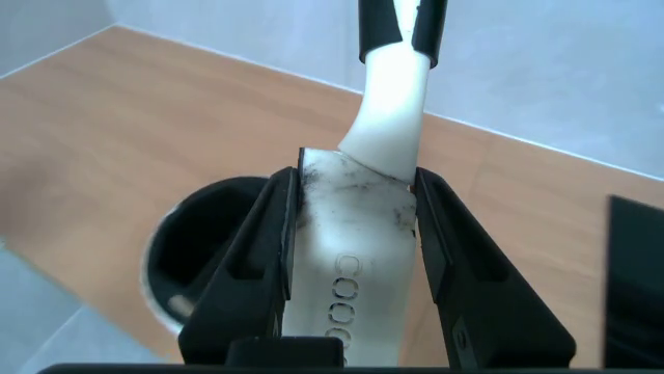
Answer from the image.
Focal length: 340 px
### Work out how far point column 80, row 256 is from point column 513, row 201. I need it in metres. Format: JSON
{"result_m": 0.711}

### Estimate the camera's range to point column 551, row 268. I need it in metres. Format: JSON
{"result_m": 0.491}

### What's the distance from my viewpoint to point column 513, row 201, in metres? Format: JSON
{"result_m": 0.571}

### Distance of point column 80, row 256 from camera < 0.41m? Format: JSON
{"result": false}

